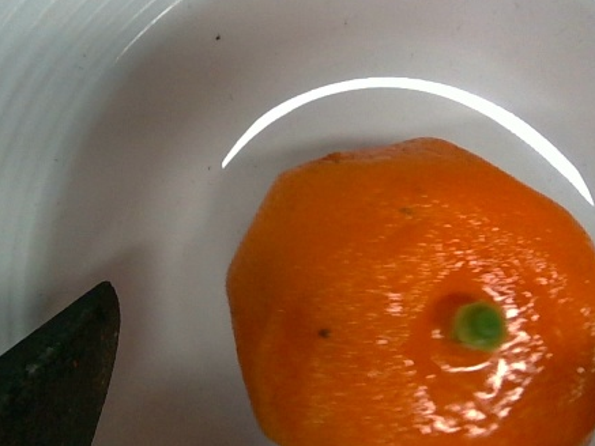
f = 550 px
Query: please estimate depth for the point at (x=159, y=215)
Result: 0.131 metres
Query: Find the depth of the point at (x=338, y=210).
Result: 0.088 metres
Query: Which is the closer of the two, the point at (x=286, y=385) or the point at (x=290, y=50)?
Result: the point at (x=286, y=385)
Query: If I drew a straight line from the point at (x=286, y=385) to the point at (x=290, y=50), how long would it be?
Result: 0.082 metres
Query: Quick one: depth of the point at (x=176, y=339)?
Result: 0.133 metres
